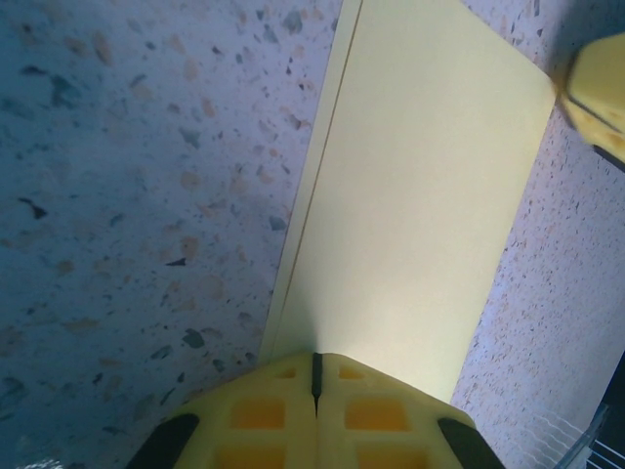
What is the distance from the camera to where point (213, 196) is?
64 mm

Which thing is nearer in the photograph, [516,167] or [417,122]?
[417,122]

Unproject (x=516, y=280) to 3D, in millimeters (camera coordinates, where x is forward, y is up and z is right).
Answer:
(163, -20, 88)

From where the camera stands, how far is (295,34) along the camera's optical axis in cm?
6.4

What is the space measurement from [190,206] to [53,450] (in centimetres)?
4.5

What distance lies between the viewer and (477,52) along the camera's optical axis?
9.6 centimetres

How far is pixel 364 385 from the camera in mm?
73

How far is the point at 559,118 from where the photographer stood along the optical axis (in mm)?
138

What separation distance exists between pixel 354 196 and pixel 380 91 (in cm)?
2.3

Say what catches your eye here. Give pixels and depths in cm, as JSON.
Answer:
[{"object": "paper", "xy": [410, 195], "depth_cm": 9.7}]

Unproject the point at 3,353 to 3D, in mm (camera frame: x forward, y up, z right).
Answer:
(52, -16, -43)

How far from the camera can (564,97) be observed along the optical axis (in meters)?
0.120

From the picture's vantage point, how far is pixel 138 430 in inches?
2.72

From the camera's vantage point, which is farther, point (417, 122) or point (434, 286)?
point (434, 286)

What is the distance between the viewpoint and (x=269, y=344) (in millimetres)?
83

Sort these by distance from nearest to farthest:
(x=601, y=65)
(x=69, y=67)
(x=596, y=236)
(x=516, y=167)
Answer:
(x=69, y=67) → (x=601, y=65) → (x=516, y=167) → (x=596, y=236)

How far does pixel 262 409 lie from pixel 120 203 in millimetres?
44

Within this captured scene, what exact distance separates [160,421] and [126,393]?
0.011 meters
